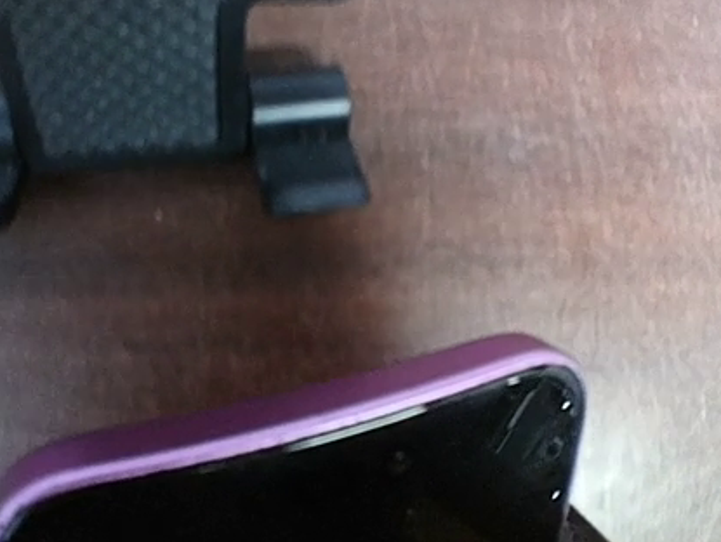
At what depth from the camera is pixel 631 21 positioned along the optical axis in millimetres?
111

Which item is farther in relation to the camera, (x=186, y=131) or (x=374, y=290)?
(x=374, y=290)

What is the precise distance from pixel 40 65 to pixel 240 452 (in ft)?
0.184

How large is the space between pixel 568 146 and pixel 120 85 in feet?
0.272

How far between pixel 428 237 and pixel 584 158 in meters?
0.037

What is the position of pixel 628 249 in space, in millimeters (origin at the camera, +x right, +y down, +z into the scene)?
(56, -4, 115)

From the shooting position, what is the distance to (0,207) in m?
0.074

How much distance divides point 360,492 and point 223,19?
6.3cm

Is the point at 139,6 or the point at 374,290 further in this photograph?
the point at 374,290

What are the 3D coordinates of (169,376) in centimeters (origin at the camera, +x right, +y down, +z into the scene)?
(-3.3, 1.8, 9.6)

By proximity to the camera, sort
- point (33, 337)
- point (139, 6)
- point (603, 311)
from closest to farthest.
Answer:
point (139, 6) → point (33, 337) → point (603, 311)

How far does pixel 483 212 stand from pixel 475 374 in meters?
0.039

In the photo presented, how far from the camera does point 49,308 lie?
0.295 feet

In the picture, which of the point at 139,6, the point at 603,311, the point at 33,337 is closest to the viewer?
the point at 139,6

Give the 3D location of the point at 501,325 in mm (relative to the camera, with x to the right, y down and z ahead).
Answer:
(27, 10, 109)

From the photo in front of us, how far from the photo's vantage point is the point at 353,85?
9.9 cm

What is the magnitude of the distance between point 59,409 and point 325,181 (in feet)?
0.200

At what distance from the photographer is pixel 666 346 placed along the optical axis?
11.9 centimetres

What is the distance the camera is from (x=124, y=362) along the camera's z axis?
0.307ft

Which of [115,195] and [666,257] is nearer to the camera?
[115,195]

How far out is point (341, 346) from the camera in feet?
0.335

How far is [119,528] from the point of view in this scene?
61 mm

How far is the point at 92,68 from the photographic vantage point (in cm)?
6.8
